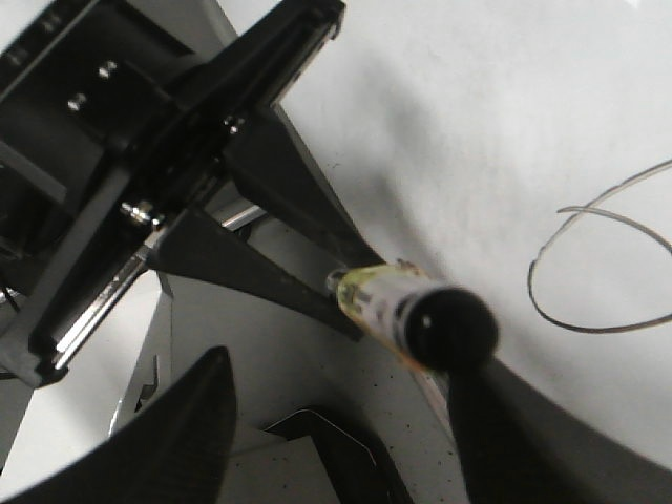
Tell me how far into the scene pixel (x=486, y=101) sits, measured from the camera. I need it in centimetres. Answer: 23.6
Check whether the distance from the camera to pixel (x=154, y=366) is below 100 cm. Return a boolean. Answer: true
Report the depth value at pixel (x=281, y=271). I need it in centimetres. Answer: 16.7
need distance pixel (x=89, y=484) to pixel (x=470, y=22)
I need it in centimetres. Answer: 23.7
